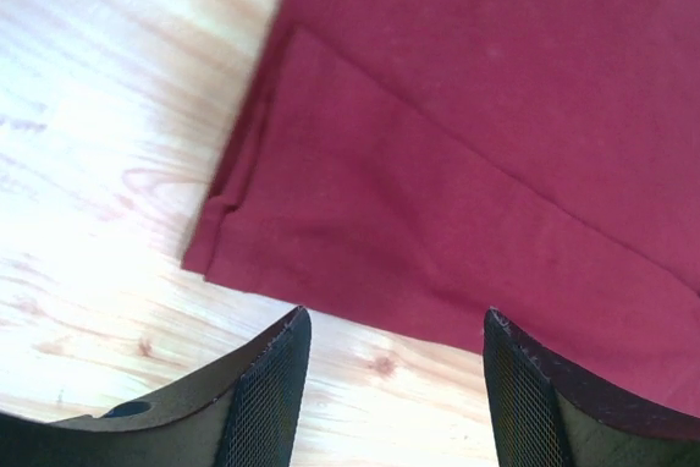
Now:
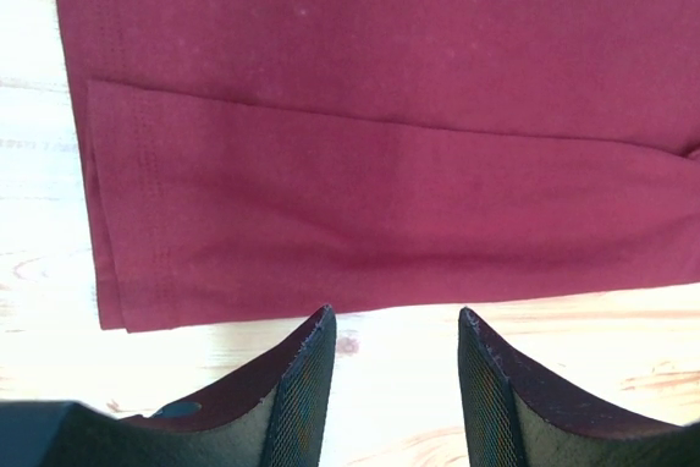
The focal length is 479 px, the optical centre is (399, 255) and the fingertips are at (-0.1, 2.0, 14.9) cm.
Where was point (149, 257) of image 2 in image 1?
[268, 215]
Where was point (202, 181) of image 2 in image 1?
[349, 165]
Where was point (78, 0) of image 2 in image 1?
out of view
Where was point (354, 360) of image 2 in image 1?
[387, 382]
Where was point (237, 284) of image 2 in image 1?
[325, 272]
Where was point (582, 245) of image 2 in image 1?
[604, 344]
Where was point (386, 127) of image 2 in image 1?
[509, 181]
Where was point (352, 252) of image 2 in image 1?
[437, 281]
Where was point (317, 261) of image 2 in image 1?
[405, 277]
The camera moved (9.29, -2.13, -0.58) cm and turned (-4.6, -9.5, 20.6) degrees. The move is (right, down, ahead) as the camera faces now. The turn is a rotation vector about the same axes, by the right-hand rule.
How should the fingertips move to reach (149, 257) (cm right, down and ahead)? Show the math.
Same point in image 1: (268, 215)
Lens distortion: small
Without the rotation = (268, 215) rotated by (4.6, 9.5, -20.6) degrees = (336, 212)
Shift in x = 336 - 149 = 187 px
Pixels from centre = 336 - 399 = -63 px
Depth = (focal length · move right - pixels from centre · move ahead) / shift = (479 · 9.29 - (-63) · (-0.58)) / 187 = (4449.91 - 36.54) / 187 = 4413.37 / 187 = 23.6 cm
Right of the camera = (x - centre x) · depth / focal length = (149 - 399) · 23.6 / 479 = -12.3 cm
Down from the camera = (y - centre y) · depth / focal length = (257 - 255) · 23.6 / 479 = 0.1 cm
Offset = (right, down, depth) - fingertips = (-12.3, 0.1, 23.6) - (-0.1, 2.0, 14.9) = (-12.2, -1.9, 8.7) cm
Between the fingers? no
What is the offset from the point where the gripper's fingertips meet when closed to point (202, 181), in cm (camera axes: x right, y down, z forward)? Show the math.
Same point in image 1: (349, 165)
Lens distortion: small
Without the rotation = (349, 165) rotated by (4.6, 9.5, -20.6) degrees = (391, 136)
Shift in x = 391 - 202 = 189 px
Pixels from centre = 391 - 399 = -8 px
Depth = (focal length · move right - pixels from centre · move ahead) / shift = (479 · 9.29 - (-8) · (-0.58)) / 189 = (4449.91 - 4.64) / 189 = 4445.27 / 189 = 23.5 cm
Right of the camera ≈ -9.8 cm
Down from the camera ≈ -3.7 cm
Offset = (right, down, depth) - fingertips = (-9.8, -3.7, 23.5) - (-0.1, 2.0, 14.9) = (-9.7, -5.7, 8.6) cm
Between the fingers? no
